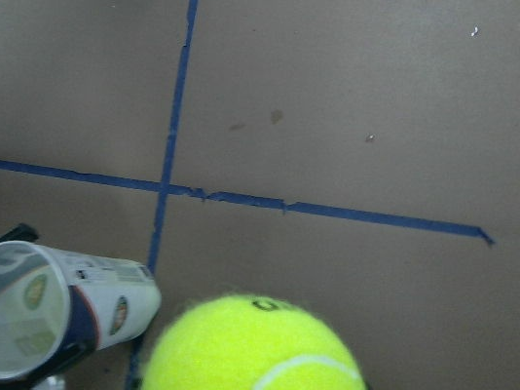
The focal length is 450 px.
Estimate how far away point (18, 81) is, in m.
0.537
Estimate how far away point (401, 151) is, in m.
0.442
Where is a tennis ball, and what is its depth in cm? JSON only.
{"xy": [235, 341], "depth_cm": 11.4}
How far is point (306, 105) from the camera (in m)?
0.468
